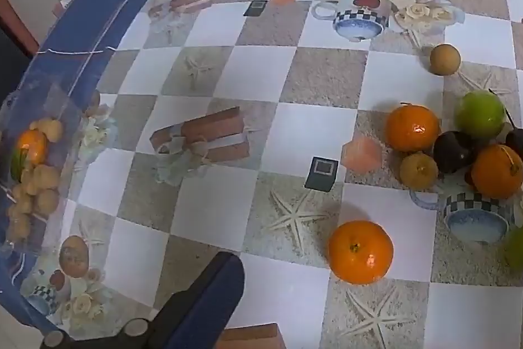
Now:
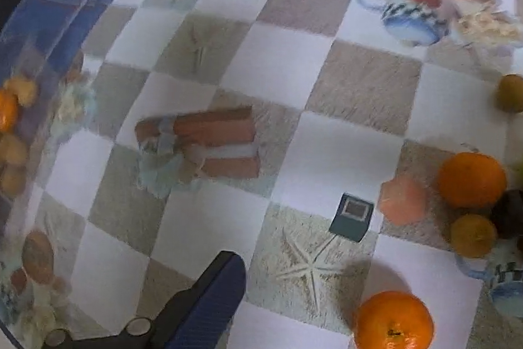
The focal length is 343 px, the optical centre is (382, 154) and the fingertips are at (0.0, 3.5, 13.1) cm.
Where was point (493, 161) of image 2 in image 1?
[424, 109]
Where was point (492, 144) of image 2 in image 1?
[431, 102]
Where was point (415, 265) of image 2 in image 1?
[376, 203]
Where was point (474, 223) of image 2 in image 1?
[416, 160]
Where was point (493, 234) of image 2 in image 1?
[433, 167]
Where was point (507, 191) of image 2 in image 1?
[442, 133]
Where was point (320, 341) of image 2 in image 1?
[307, 276]
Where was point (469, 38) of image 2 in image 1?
[406, 25]
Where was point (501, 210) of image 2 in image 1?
[438, 147]
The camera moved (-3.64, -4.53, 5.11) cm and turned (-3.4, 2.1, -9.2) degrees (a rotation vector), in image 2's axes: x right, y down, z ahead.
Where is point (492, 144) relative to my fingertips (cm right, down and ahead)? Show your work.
Match in image 1: (431, 102)
Lens distortion: small
Without the rotation = (431, 102) rotated by (3.4, -2.1, 9.2) degrees = (428, 89)
Disparity in x = 428 - 492 = -64 px
Pixels from centre = 428 - 382 = 46 px
Depth = (focal length * move right - pixels from centre * move ahead) / disparity = (343 * (-3.64) - 46 * 5.11) / (-64) = (-1248.52 - 235.06) / (-64) = -1483.58 / (-64) = 23.2 cm
Right of the camera ≈ 7.7 cm
Down from the camera ≈ -0.7 cm
From the fingertips = (right, down, depth) - fingertips = (7.7, -0.7, 23.2) - (0.0, 3.5, 13.1) = (7.7, -4.2, 10.1) cm
Between the fingers? no
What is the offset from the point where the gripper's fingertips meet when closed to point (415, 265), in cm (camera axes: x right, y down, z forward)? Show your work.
Match in image 1: (376, 203)
Lens distortion: small
Without the rotation = (376, 203) rotated by (3.4, -2.1, 9.2) degrees = (357, 180)
Disparity in y = 180 - 265 = -85 px
Pixels from centre = 180 - 154 = 26 px
Depth = (focal length * move down - pixels from centre * move ahead) / disparity = (343 * (-4.53) - 26 * 5.11) / (-85) = (-1553.79 - 132.86) / (-85) = -1686.65 / (-85) = 19.8 cm
Right of the camera ≈ 2.0 cm
Down from the camera ≈ 6.6 cm
From the fingertips = (right, down, depth) - fingertips = (2.0, 6.6, 19.8) - (0.0, 3.5, 13.1) = (2.0, 3.1, 6.7) cm
Between the fingers? no
